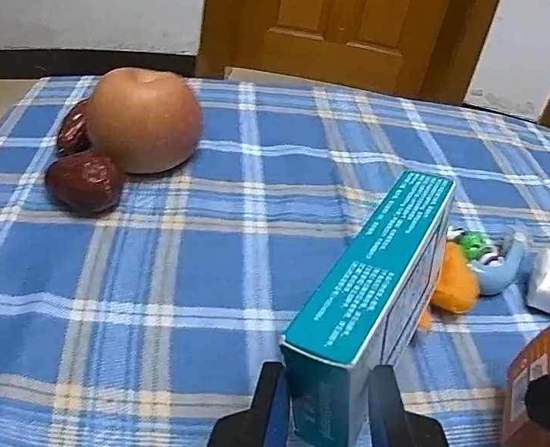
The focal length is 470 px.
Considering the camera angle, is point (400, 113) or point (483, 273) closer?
point (483, 273)

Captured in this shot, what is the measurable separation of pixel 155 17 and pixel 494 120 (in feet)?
4.548

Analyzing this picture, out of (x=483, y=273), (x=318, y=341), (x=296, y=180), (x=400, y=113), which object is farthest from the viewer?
(x=400, y=113)

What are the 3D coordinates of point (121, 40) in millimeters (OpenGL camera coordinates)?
(-569, 664, -1553)

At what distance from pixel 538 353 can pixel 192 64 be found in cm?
163.0

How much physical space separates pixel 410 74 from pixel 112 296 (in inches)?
71.69

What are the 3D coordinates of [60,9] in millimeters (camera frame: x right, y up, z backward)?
(-795, 778, -1457)

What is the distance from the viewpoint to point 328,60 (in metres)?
1.804

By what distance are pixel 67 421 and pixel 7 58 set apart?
73.47 inches

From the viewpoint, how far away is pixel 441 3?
5.246 feet

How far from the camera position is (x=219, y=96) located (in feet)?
1.303

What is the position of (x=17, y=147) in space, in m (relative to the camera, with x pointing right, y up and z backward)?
(-0.194, 0.059, -0.312)

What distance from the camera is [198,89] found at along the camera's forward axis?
0.405 meters

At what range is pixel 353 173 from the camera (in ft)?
1.081

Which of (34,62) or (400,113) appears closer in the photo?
(400,113)

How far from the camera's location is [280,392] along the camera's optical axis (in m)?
0.107

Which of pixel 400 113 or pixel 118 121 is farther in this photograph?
pixel 400 113

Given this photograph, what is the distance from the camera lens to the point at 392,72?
180.7 cm

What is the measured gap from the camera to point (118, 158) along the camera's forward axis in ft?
0.911

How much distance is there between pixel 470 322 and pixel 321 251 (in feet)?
0.301

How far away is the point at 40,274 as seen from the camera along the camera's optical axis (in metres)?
0.225

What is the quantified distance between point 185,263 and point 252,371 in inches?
2.90

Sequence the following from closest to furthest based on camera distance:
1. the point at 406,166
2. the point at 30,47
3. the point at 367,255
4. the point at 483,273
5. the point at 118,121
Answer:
1. the point at 367,255
2. the point at 483,273
3. the point at 118,121
4. the point at 406,166
5. the point at 30,47
